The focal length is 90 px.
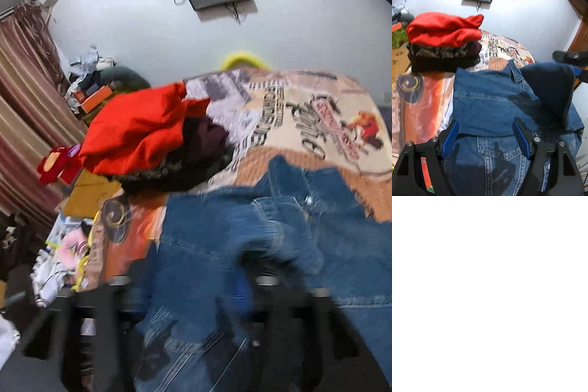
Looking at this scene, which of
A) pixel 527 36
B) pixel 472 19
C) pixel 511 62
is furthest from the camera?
pixel 527 36

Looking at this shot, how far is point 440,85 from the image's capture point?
254mm

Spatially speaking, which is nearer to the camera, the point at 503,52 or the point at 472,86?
the point at 472,86

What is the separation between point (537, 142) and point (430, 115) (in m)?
0.23

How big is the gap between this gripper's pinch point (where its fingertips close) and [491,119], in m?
0.08

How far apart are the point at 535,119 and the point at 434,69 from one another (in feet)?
1.17

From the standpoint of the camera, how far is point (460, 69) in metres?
0.26

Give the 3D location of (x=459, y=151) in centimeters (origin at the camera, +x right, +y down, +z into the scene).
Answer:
(-5.7, 10.1, 14.6)

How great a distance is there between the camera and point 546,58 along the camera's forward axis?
160.7 centimetres

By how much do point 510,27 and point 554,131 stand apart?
4.893ft

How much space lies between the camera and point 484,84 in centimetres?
27.1

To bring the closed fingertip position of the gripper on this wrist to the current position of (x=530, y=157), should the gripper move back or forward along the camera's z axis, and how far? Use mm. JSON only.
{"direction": "back", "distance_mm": 71}

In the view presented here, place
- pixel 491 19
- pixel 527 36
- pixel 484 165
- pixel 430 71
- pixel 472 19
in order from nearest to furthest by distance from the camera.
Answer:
pixel 484 165 < pixel 472 19 < pixel 430 71 < pixel 491 19 < pixel 527 36

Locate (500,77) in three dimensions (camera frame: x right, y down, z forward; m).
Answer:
(0.037, -0.070, 0.317)

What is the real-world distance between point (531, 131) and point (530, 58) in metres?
0.69

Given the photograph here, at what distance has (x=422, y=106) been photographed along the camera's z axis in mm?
194

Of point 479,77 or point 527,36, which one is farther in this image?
point 527,36

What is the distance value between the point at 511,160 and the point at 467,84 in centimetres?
21.4

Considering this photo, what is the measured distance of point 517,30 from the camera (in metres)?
1.14

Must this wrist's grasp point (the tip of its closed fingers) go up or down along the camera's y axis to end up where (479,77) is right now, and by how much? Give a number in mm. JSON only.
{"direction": "up", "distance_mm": 96}

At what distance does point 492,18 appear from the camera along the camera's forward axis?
96.4 cm

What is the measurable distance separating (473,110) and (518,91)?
167mm

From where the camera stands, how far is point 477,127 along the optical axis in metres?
0.19

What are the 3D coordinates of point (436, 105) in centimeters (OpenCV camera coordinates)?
(-14.6, 2.0, 22.1)

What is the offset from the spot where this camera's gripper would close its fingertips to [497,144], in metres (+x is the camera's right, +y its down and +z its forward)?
(0.021, 0.057, 0.035)

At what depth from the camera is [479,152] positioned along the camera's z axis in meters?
0.15
